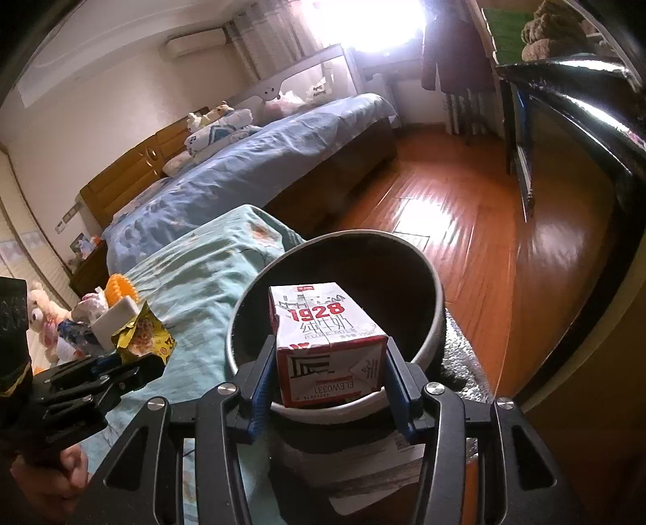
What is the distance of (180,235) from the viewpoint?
24.22 inches

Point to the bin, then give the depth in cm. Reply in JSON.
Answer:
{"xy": [437, 299], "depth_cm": 17.1}

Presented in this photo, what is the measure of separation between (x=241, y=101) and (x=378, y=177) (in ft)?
5.591

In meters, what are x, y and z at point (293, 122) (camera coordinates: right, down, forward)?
(-0.150, -0.686, 0.946)

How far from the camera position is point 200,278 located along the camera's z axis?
0.287 meters

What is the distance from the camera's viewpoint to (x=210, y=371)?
7.21 inches

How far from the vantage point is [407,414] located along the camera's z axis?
7.0 cm

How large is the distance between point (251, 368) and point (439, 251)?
2.925ft

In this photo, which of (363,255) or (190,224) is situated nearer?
(363,255)

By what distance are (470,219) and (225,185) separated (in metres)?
0.955

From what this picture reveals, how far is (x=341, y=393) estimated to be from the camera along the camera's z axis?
3.96 inches

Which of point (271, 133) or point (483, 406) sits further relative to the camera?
point (271, 133)

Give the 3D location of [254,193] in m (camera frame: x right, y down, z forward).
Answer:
(-0.247, -0.286, 0.790)

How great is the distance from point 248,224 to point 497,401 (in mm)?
387

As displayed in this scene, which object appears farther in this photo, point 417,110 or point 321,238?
point 417,110

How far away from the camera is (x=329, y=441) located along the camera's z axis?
177 millimetres

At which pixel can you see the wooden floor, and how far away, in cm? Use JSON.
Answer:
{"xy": [436, 218], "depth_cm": 99.4}

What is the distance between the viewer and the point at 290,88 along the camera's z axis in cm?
171.0

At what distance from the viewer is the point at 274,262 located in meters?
0.283
